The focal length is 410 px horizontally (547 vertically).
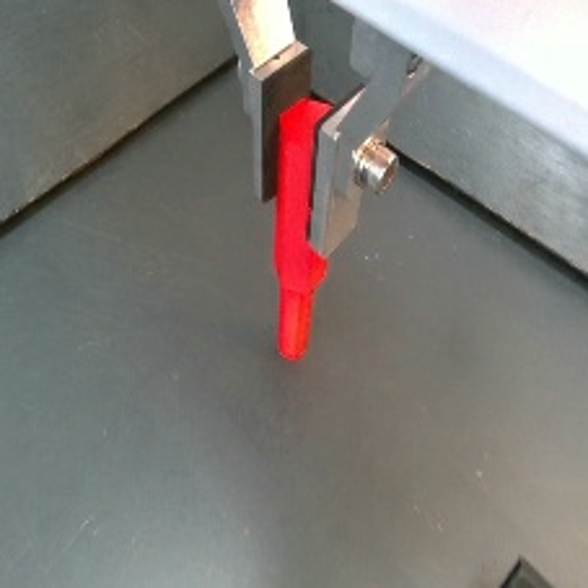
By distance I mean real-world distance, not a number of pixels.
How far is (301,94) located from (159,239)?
0.12 m

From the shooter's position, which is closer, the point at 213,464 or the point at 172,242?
the point at 213,464

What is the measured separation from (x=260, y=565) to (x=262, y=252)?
4.86 inches

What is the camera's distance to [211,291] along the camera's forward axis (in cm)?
22.0

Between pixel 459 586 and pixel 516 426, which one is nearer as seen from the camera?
pixel 459 586

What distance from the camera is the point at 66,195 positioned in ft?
0.81

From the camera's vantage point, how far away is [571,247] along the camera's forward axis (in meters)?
0.23

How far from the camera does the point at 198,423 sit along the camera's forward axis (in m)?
0.18

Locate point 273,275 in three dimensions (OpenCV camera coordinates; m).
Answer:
(-0.012, -0.008, 0.227)

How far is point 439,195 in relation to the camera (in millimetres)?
264

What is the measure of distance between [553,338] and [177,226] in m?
0.21

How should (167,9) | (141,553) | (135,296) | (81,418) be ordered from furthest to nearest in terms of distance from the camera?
(167,9) > (135,296) > (81,418) > (141,553)

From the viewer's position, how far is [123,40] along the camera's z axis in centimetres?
26.3

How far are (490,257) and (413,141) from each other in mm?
75

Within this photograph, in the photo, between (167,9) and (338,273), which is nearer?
(338,273)

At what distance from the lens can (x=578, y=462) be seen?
188mm

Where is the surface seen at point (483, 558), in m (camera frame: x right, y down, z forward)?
(0.076, 0.080, 0.167)

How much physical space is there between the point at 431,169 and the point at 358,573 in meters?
0.19

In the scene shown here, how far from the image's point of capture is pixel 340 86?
0.29 metres

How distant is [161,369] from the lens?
0.644 ft

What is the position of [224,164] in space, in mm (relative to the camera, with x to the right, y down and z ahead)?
(-47, -65, 268)

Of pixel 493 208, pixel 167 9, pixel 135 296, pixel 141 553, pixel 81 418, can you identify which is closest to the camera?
pixel 141 553

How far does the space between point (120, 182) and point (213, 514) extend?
16.9 centimetres
